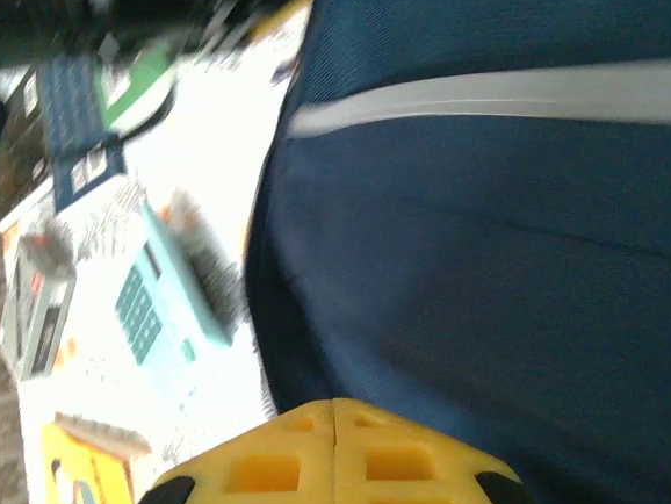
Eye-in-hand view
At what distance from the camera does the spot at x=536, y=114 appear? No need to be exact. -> 145 mm
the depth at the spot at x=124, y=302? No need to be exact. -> 380 mm
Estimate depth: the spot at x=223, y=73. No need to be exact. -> 326 mm
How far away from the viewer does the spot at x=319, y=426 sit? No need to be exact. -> 78 mm
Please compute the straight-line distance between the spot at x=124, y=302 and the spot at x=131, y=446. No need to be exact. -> 135 mm
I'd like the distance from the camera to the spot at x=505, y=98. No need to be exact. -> 150 mm
